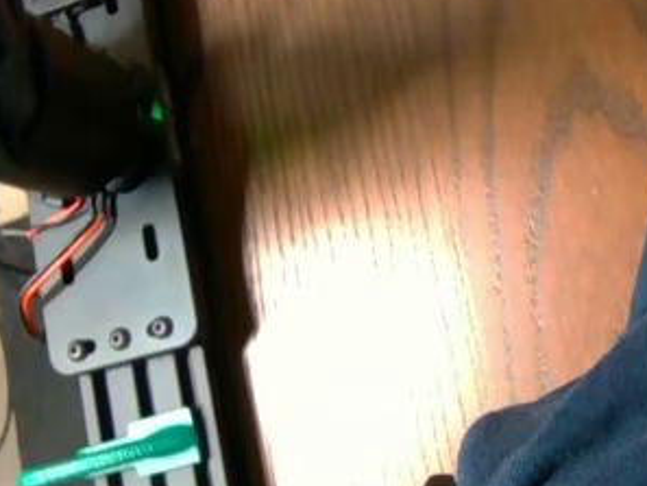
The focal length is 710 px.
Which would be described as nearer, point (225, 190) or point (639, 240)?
point (639, 240)

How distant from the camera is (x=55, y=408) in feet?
1.09

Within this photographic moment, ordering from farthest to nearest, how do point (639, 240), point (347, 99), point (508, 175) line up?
point (347, 99)
point (508, 175)
point (639, 240)

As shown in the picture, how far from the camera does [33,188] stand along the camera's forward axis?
0.957 feet

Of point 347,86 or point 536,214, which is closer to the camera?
point 536,214

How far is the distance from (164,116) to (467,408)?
7.08 inches

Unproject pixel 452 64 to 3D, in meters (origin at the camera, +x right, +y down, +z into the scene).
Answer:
(0.055, -0.076, 0.300)

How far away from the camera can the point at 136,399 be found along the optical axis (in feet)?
1.04

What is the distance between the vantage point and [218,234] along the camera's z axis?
0.33 metres

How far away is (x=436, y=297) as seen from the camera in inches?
11.32

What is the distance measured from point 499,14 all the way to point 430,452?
185mm

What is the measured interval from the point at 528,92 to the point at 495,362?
0.11m

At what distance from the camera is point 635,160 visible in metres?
0.26

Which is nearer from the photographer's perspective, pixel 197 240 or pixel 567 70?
pixel 567 70

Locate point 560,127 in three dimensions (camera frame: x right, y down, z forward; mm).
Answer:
(96, -47, 277)

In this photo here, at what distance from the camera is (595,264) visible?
265mm

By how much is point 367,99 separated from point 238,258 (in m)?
0.09

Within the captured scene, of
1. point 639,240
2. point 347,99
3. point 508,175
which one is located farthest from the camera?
point 347,99

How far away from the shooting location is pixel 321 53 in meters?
0.33

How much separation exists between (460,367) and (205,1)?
0.21 m

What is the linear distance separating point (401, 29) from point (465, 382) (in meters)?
0.15

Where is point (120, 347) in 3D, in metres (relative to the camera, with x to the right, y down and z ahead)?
(-0.082, 0.044, 0.313)

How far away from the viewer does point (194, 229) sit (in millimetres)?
324
